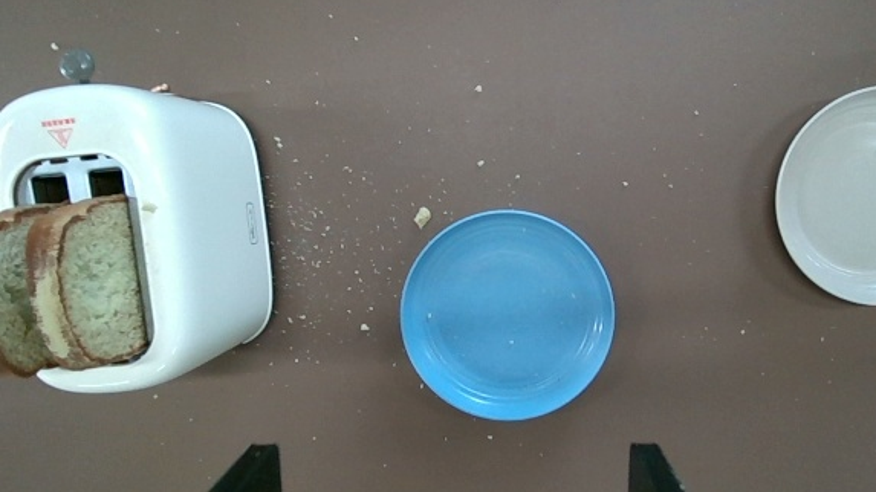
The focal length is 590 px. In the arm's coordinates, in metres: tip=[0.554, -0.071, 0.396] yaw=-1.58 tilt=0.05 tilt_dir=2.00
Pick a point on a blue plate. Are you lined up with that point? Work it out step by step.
Blue plate: at (508, 303)
Going straight down, the gripper lands at: (504, 252)
Gap right in the image ≈ 0.002 m
Gap up in the image ≈ -0.049 m
Image right, in the arm's axes = (cos(yaw), sin(yaw)) = (cos(-1.58), sin(-1.58)) = (-0.009, -1.000)
Image up, in the arm's axes = (-sin(yaw), cos(yaw)) = (1.000, -0.009)
Move = gap right × image right + gap up × image up = 0.002 × (-0.009, -1.000) + (-0.049) × (1.000, -0.009) = (-0.049, -0.002) m
New position = tip + move = (0.554, -0.071) + (-0.049, -0.002) = (0.505, -0.073) m
Distance to move = √((-0.049)² + (-0.002)²) = 0.049 m
Lined up (within 0.02 m)? 0.049 ≥ 0.02, so no
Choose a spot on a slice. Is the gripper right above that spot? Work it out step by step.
Slice: at (83, 278)
Going straight down, the gripper lands at: (504, 252)
Gap right in the image ≈ -0.258 m
Gap up in the image ≈ 0.015 m, ignoring height (the point only appears below the landing spot because of the viewpoint)
Image right, in the arm's axes = (cos(yaw), sin(yaw)) = (cos(-1.58), sin(-1.58)) = (-0.009, -1.000)
Image up, in the arm's axes = (-sin(yaw), cos(yaw)) = (1.000, -0.009)
Move = gap right × image right + gap up × image up = -0.258 × (-0.009, -1.000) + 0.015 × (1.000, -0.009) = (0.017, 0.258) m
New position = tip + move = (0.554, -0.071) + (0.017, 0.258) = (0.571, 0.187) m
Distance to move = √(0.017² + 0.258²) = 0.259 m
Lined up (within 0.02 m)? 0.259 ≥ 0.02, so no
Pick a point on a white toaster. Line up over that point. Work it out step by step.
White toaster: at (77, 142)
Going straight down, the gripper lands at: (504, 252)
Gap right in the image ≈ -0.290 m
Gap up in the image ≈ 0.101 m
Image right, in the arm's axes = (cos(yaw), sin(yaw)) = (cos(-1.58), sin(-1.58)) = (-0.009, -1.000)
Image up, in the arm's axes = (-sin(yaw), cos(yaw)) = (1.000, -0.009)
Move = gap right × image right + gap up × image up = -0.290 × (-0.009, -1.000) + 0.101 × (1.000, -0.009) = (0.104, 0.289) m
New position = tip + move = (0.554, -0.071) + (0.104, 0.289) = (0.658, 0.218) m
Distance to move = √(0.104² + 0.289²) = 0.307 m
Lined up to begin with (within 0.02 m)? 0.307 ≥ 0.02, so no
